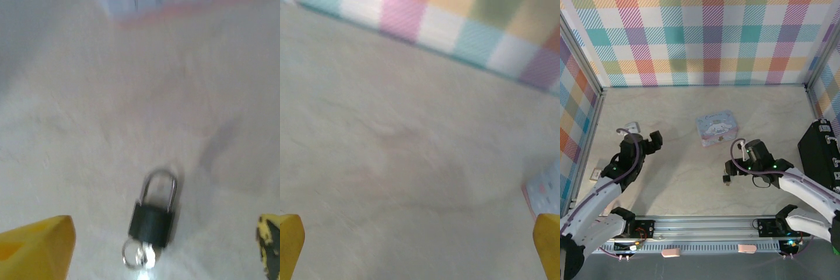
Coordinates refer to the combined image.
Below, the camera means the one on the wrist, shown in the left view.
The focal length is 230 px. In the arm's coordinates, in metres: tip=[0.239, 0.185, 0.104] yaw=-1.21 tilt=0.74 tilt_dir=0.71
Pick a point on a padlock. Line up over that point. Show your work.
Padlock: at (151, 224)
Going straight down, the gripper lands at: (198, 211)
Offset right in the picture ≈ -0.035 m
Offset up in the picture ≈ -0.010 m
Picture right, in the arm's axes = (cos(yaw), sin(yaw)) = (cos(-1.21), sin(-1.21)) = (0.353, -0.936)
Picture up, in the arm's axes = (-sin(yaw), cos(yaw)) = (0.936, 0.353)
Move = offset right × picture right + offset up × picture up = -0.035 × (0.353, -0.936) + (-0.010) × (0.936, 0.353) = (-0.022, 0.029) m
New position = tip + move = (0.239, 0.185) + (-0.022, 0.029) = (0.217, 0.214) m
Distance to move = √((-0.022)² + 0.029²) = 0.036 m
Lined up before moving (within 0.02 m)? 0.036 ≥ 0.02, so no
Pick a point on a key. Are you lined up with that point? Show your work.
Key: at (146, 256)
Going straight down, the gripper lands at: (198, 211)
Offset right in the picture ≈ -0.044 m
Offset up in the picture ≈ -0.037 m
Picture right, in the arm's axes = (cos(yaw), sin(yaw)) = (cos(-1.21), sin(-1.21)) = (0.353, -0.936)
Picture up, in the arm's axes = (-sin(yaw), cos(yaw)) = (0.936, 0.353)
Move = offset right × picture right + offset up × picture up = -0.044 × (0.353, -0.936) + (-0.037) × (0.936, 0.353) = (-0.050, 0.028) m
New position = tip + move = (0.239, 0.185) + (-0.050, 0.028) = (0.189, 0.213) m
Distance to move = √((-0.050)² + 0.028²) = 0.057 m
Lined up (within 0.02 m)? 0.057 ≥ 0.02, so no
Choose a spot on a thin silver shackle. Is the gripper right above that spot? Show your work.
Thin silver shackle: at (159, 188)
Going straight down, the gripper lands at: (198, 211)
Offset right in the picture ≈ -0.031 m
Offset up in the picture ≈ 0.017 m
Picture right, in the arm's axes = (cos(yaw), sin(yaw)) = (cos(-1.21), sin(-1.21)) = (0.353, -0.936)
Picture up, in the arm's axes = (-sin(yaw), cos(yaw)) = (0.936, 0.353)
Move = offset right × picture right + offset up × picture up = -0.031 × (0.353, -0.936) + 0.017 × (0.936, 0.353) = (0.005, 0.035) m
New position = tip + move = (0.239, 0.185) + (0.005, 0.035) = (0.244, 0.220) m
Distance to move = √(0.005² + 0.035²) = 0.035 m
Lined up (within 0.02 m)? 0.035 ≥ 0.02, so no
